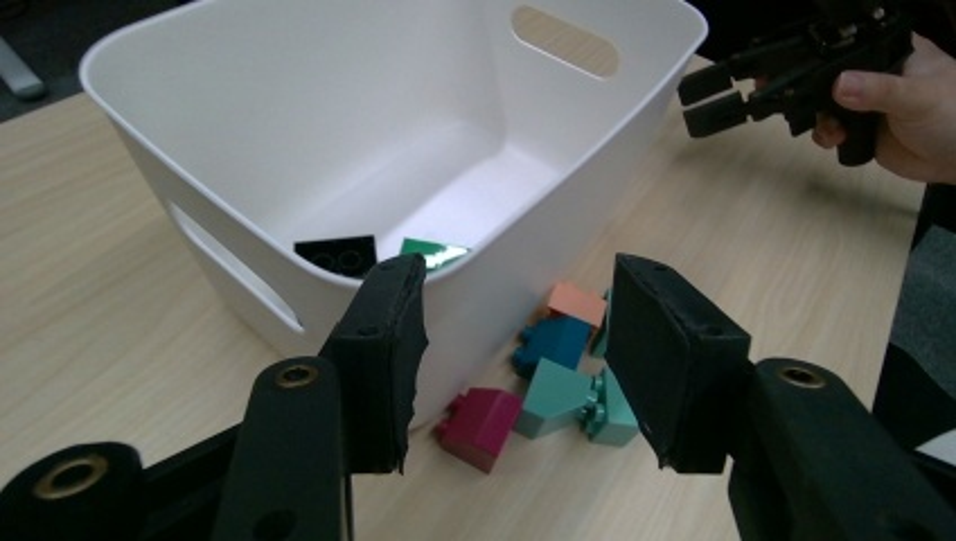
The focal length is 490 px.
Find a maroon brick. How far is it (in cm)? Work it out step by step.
Position in the image: (479, 424)
Opposite edges: (457, 459), (493, 388)
Apparent span = √((493 − 457)² + (459 − 388)²) = 80 px
Physical span ≈ 4.1 cm
Depth = focal length × physical span ÷ apparent span = 490 × 4.1 ÷ 80 = 25.1 cm
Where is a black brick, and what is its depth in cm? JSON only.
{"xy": [337, 255], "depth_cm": 29.0}
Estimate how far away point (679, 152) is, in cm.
43.1
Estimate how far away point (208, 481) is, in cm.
6.4
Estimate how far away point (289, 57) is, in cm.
26.5
